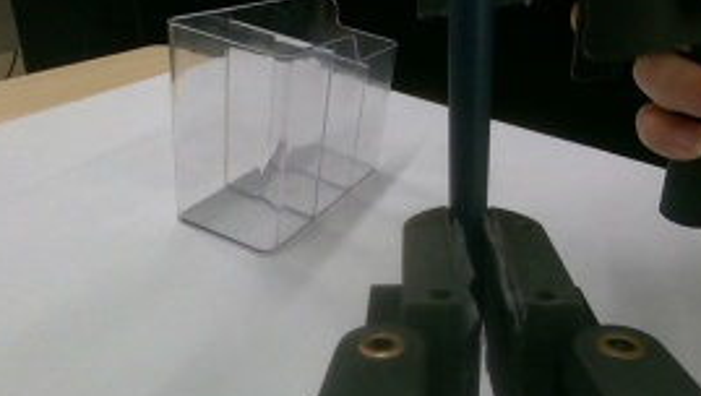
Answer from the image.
When the surface at column 188, row 178 and the surface at column 48, row 358 are compared by camera distance, the farther is the surface at column 188, row 178.
When the surface at column 480, row 63 and the surface at column 585, row 201 are compared by camera distance, the farther is the surface at column 585, row 201.
When the surface at column 126, row 6 and the surface at column 556, row 337 are compared by camera distance, the farther is the surface at column 126, row 6.
